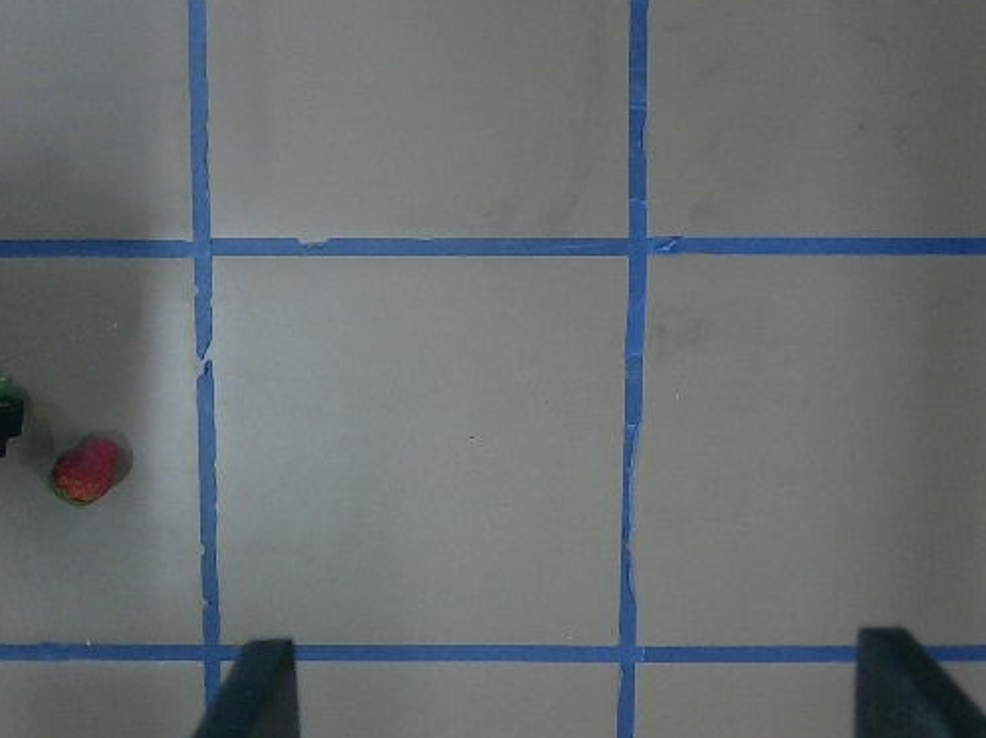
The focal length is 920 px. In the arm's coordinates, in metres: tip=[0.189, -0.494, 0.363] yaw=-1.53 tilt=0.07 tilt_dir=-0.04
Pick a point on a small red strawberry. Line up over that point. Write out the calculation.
Small red strawberry: at (86, 471)
Where the gripper would land: (526, 403)
Offset right in the image ≈ -0.241 m
Offset up in the image ≈ -0.029 m
Image right, in the arm's axes = (cos(yaw), sin(yaw)) = (cos(-1.53), sin(-1.53)) = (0.041, -0.999)
Image up, in the arm's axes = (-sin(yaw), cos(yaw)) = (0.999, 0.041)
Move = offset right * image right + offset up * image up = -0.241 * (0.041, -0.999) + (-0.029) * (0.999, 0.041) = (-0.039, 0.240) m
New position = tip + move = (0.189, -0.494) + (-0.039, 0.240) = (0.150, -0.254) m
Distance to move = sqrt((-0.039)^2 + 0.240^2) = 0.243 m
Lined up already (within 0.02 m)? 0.243 >= 0.02, so no
